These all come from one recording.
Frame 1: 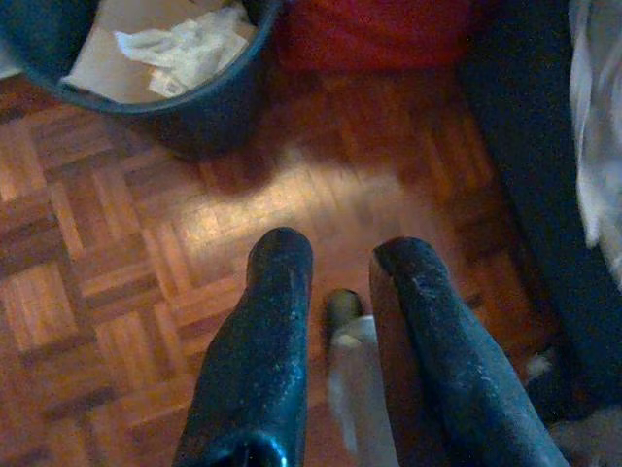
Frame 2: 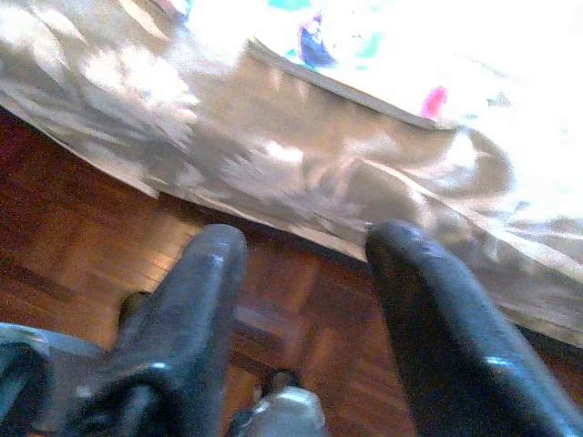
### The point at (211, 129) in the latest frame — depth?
about 31 centimeters

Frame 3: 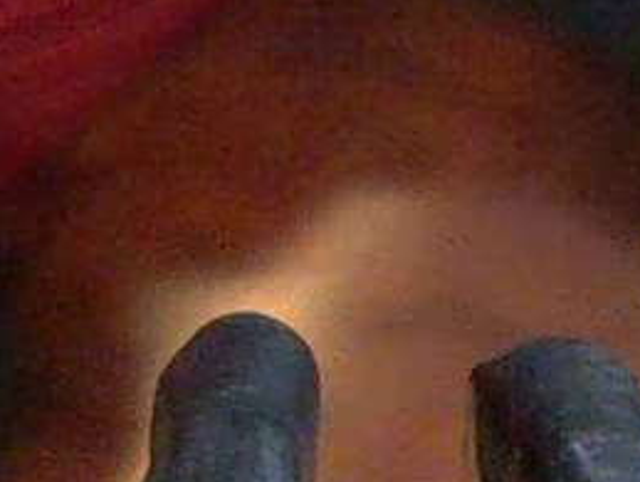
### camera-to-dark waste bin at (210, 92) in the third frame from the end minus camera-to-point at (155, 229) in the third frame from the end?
about -26 centimeters

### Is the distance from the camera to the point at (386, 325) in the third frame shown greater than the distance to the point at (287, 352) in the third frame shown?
yes

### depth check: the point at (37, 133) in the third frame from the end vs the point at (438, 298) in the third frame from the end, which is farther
the point at (37, 133) in the third frame from the end

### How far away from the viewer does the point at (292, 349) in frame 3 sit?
about 12 centimeters

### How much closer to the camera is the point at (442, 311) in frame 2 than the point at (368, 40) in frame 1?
52 centimeters

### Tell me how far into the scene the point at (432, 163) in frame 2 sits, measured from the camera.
about 29 centimeters

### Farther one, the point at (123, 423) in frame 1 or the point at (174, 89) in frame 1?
the point at (123, 423) in frame 1

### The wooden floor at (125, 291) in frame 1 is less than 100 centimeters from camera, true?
yes

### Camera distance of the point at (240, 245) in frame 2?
about 9 centimeters

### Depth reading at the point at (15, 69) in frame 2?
about 33 centimeters

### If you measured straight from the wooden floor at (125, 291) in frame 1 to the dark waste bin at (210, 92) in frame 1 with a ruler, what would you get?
about 40 centimeters

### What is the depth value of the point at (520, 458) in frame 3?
about 8 centimeters

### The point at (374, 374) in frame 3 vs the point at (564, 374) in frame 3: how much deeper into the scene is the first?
about 59 centimeters

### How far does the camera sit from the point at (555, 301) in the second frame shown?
about 42 centimeters

